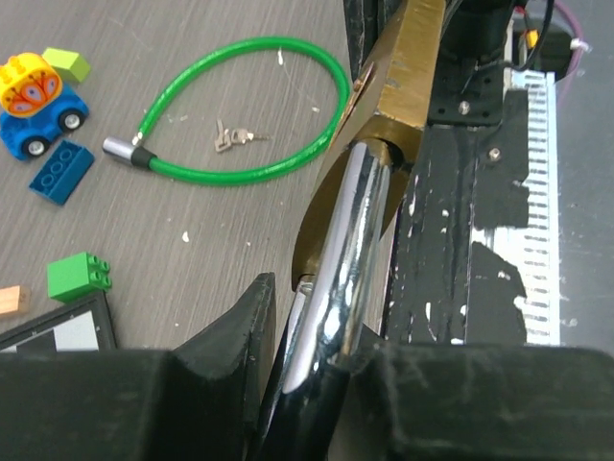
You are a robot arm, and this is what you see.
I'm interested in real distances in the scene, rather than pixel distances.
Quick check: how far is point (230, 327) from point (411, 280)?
About 27.5 centimetres, straight-line.
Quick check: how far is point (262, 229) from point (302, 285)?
About 28.6 centimetres, straight-line.
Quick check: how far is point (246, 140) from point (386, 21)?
About 33.0 centimetres, straight-line.
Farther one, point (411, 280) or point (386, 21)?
The more distant is point (411, 280).
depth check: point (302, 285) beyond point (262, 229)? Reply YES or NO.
NO
